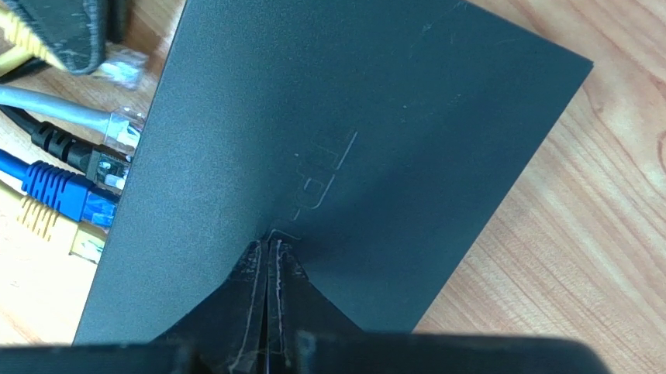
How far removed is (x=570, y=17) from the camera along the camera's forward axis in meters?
0.153

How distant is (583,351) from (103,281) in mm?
149

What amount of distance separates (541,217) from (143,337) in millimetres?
137

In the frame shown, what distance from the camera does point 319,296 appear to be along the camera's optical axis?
0.102 m

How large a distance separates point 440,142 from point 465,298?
0.071m

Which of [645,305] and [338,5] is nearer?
[338,5]

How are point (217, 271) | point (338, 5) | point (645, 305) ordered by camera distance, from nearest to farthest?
point (338, 5) < point (217, 271) < point (645, 305)

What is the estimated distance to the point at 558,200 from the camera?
0.170 metres

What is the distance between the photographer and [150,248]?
0.149m

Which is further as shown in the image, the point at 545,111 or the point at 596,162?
the point at 596,162

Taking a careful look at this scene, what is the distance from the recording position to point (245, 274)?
0.380 feet

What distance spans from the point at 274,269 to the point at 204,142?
0.043 metres

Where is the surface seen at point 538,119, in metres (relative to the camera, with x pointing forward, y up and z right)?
(0.138, 0.018, 0.053)

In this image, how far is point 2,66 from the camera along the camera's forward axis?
0.551 ft

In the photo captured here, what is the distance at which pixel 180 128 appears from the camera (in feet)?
0.449

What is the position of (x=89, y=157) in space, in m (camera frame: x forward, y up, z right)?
(0.159, 0.010, -0.082)

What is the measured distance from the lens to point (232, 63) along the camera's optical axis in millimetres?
131

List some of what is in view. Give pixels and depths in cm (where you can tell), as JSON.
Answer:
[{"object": "grey-cabled clear plug", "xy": [125, 127]}, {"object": "yellow plug", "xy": [83, 245], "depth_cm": 15.8}, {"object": "black plug", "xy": [92, 158], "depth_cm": 15.8}, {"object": "blue plug", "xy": [57, 190], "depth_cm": 15.3}]
